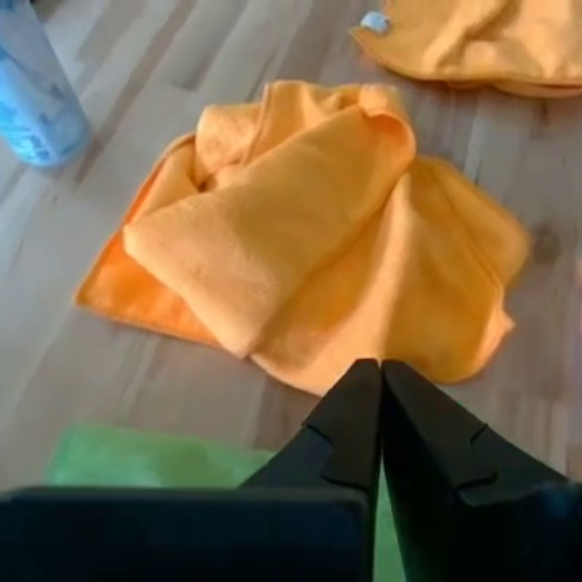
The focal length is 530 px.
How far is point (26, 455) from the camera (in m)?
0.290
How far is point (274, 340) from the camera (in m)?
0.303
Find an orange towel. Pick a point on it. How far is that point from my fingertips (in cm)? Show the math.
Where the fingertips would meet: pixel (385, 387), depth ≈ 11.0 cm
Orange towel: pixel (319, 227), depth ≈ 31.8 cm
Ahead = object depth - fingertip depth = 31.8 - 11.0 = 20.8 cm
Right of the fingertips ≈ -2.1 cm
Down from the fingertips ≈ -6.1 cm
Distance = √(ahead² + right² + down²) = √(20.8² + (-2.1)² + (-6.1)²) = 21.8 cm
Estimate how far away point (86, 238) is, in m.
0.356
